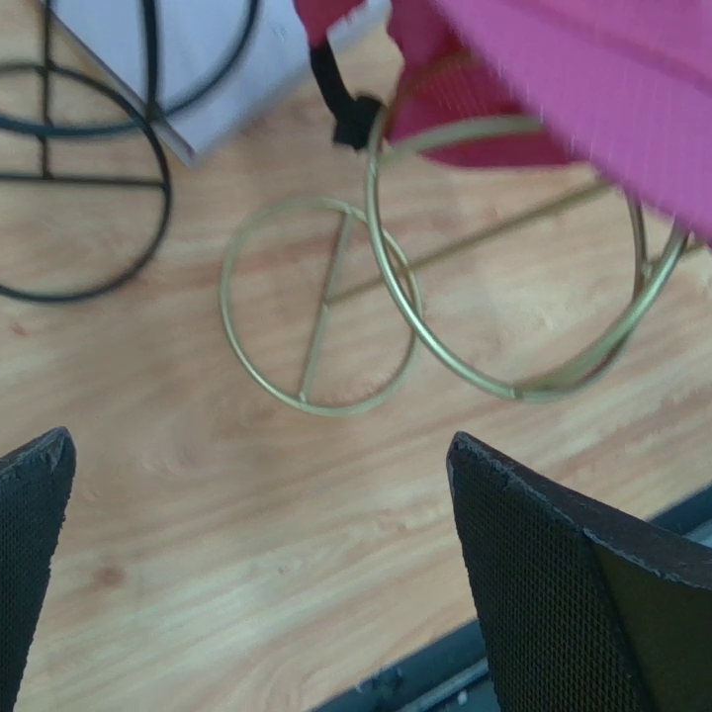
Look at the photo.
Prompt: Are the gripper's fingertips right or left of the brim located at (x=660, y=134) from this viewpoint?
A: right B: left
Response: B

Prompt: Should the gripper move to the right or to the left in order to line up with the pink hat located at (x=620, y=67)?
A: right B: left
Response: A

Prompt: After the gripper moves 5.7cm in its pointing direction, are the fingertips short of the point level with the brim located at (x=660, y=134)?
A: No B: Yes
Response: B

